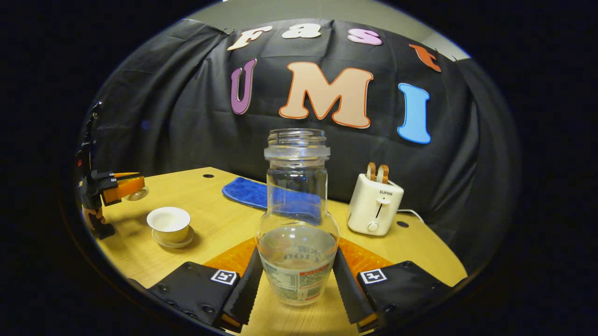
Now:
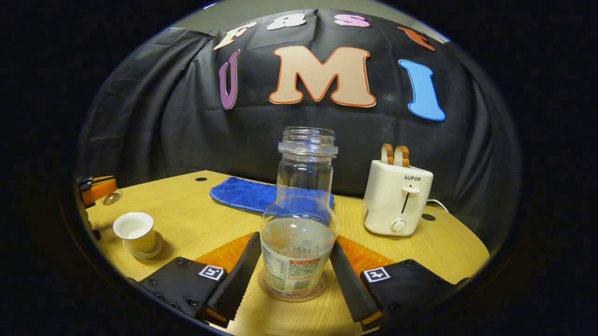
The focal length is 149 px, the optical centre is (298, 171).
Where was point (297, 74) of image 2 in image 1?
[306, 92]
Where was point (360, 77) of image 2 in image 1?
[360, 100]
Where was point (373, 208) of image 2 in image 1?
[354, 212]
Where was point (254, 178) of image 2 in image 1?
[259, 179]
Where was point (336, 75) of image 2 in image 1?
[339, 97]
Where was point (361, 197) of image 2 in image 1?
[348, 202]
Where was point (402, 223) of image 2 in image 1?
[375, 225]
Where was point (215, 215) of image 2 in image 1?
[229, 210]
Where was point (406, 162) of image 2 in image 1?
[385, 178]
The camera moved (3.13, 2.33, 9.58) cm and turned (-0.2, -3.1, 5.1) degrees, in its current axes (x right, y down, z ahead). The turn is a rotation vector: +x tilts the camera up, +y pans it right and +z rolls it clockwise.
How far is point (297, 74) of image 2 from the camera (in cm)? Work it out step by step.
Same point in image 1: (306, 92)
Lens distortion: too large to triangulate
Depth ≈ 44.8 cm
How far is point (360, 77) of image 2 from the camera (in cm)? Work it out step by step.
Same point in image 1: (360, 100)
Lens distortion: too large to triangulate
Depth ≈ 37.8 cm
